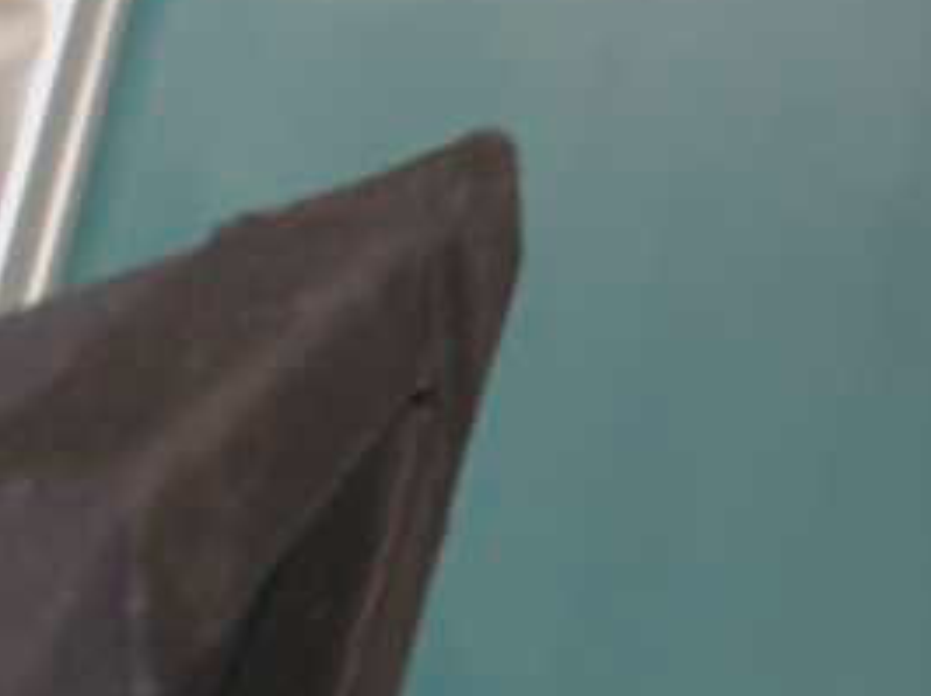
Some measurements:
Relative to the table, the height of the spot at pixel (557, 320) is 0.0cm.
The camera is 30.1cm above the table.
